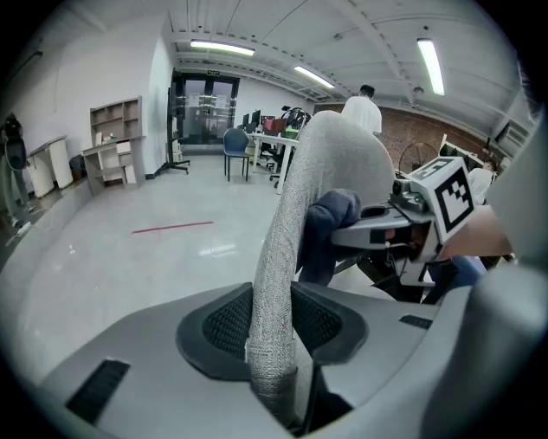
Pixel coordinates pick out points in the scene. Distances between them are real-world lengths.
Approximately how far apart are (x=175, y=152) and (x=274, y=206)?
8.850 ft

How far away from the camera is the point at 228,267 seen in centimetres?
79.9

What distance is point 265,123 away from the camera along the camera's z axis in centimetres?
191.1

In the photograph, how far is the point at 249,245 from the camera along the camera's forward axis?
1001 mm

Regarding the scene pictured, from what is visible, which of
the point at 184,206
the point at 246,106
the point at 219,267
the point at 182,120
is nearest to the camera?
the point at 219,267

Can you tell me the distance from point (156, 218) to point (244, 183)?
53.52 inches

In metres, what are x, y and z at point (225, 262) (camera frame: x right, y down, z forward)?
(-0.325, 0.293, 0.821)

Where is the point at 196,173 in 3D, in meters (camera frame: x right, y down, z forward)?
(-1.432, -0.851, 2.108)

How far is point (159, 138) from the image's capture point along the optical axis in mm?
1774

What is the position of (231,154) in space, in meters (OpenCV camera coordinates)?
(-0.662, -1.026, 1.865)

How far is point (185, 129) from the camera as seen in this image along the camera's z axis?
3.205 metres

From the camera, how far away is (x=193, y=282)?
0.646 metres

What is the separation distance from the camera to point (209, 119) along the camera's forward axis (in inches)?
132.70

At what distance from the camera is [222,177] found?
2108 mm

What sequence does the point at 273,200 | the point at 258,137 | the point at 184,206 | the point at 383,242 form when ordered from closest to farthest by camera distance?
1. the point at 383,242
2. the point at 184,206
3. the point at 273,200
4. the point at 258,137

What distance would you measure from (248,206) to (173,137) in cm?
203.3

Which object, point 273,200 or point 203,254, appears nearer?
point 203,254

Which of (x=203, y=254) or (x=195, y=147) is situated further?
(x=195, y=147)

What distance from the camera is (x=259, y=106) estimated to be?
3689 millimetres

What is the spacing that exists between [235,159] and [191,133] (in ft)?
6.290

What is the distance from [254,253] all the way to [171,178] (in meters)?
1.990

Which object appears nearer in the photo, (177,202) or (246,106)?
(177,202)

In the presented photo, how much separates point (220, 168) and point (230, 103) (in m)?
2.863
